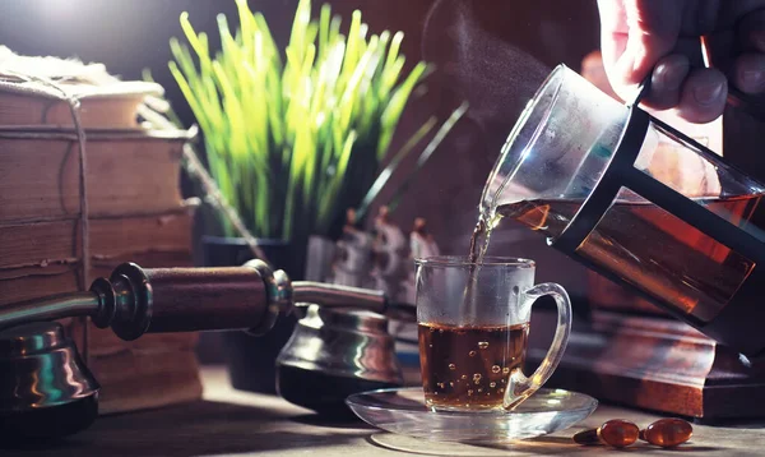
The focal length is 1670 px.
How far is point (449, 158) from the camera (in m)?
1.268
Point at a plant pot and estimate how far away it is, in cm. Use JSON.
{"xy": [239, 342], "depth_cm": 115.0}
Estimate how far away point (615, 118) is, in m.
0.951
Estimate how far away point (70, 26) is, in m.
1.278
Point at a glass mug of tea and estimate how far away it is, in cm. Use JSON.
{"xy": [481, 332], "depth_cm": 95.6}
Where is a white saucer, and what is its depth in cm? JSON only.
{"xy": [471, 423], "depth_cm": 91.3}
